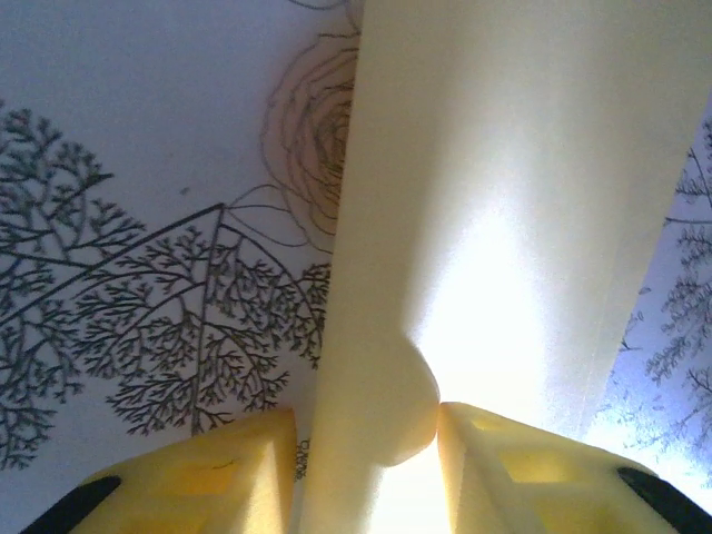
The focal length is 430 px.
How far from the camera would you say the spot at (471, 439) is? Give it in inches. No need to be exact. 3in
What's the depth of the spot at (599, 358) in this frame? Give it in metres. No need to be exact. 0.13m
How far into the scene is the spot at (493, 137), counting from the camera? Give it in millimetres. 90mm
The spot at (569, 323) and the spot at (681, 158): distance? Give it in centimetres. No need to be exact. 5cm
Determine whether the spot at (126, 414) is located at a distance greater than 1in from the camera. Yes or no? Yes
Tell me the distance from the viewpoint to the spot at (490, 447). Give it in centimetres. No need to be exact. 7cm
